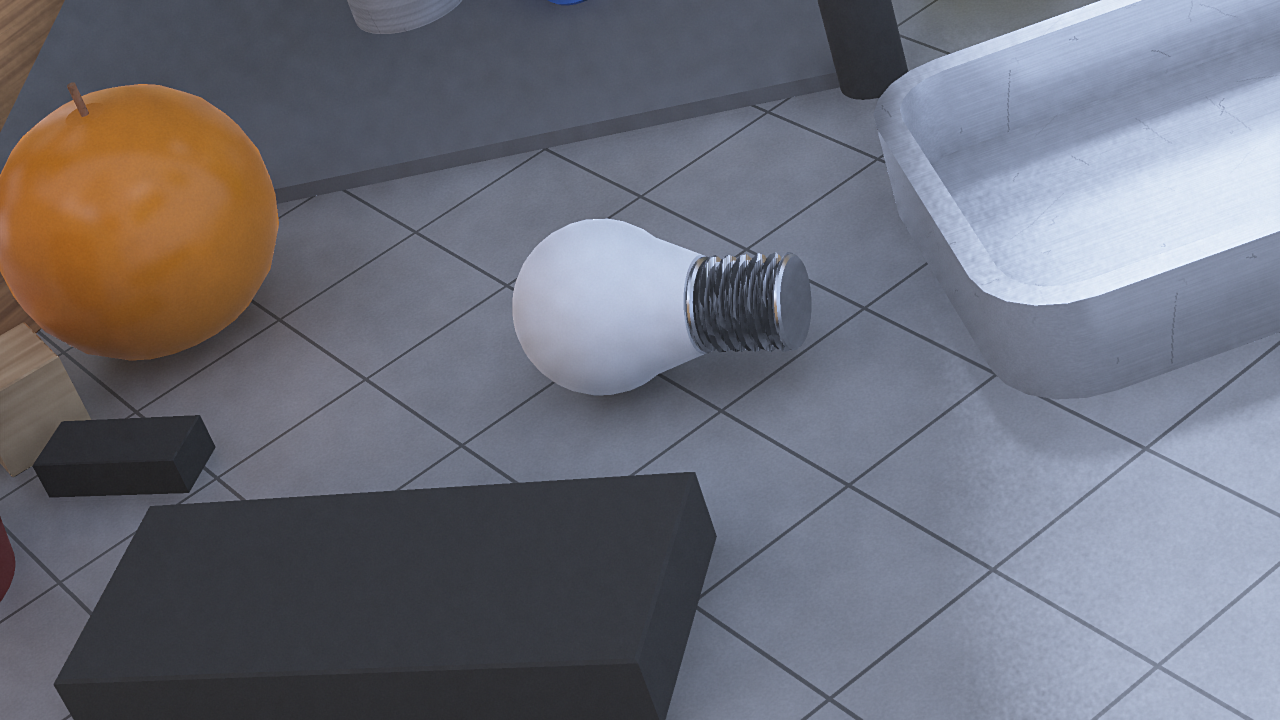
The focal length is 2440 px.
Question: Distance, the box near column 402, row 606 to point column 1186, row 105?
Answer: 27.1 cm

Question: Say which is nearer to the lens: the block near column 124, row 456 or point column 1222, row 708.
Answer: point column 1222, row 708

Question: I'm wondering how far the bulb near column 648, row 305 is from the block near column 124, row 456.
Answer: 15.8 cm

Question: Is point column 1186, row 105 or is the box near column 402, row 606 the farther one from the camera?
Answer: point column 1186, row 105

Question: Which is farther out, point column 422, row 17 or the bulb near column 648, row 305?
Answer: point column 422, row 17

Question: From where this photo was taken, how far away is point column 287, row 657?
Answer: 57.3 cm

Question: What's the 3D distance point column 547, row 333 to point column 287, row 657?
Answer: 11.4 cm

